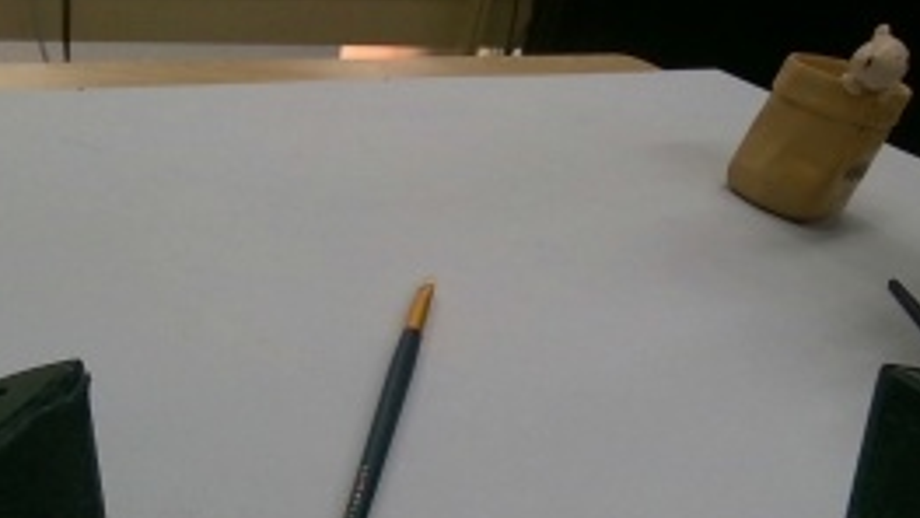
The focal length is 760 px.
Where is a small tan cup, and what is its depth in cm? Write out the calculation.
Pixel: (813, 134)
Opposite edges: (772, 89), (879, 148)
Apparent size = sqrt((879 - 772)^2 + (148 - 89)^2) = 122 px
Real size: about 6.7 cm
Depth = focal length * real size / apparent size = 760 * 6.7 / 122 = 41.7 cm
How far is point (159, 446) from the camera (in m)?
0.203
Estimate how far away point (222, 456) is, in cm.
20.4
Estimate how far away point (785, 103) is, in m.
0.422
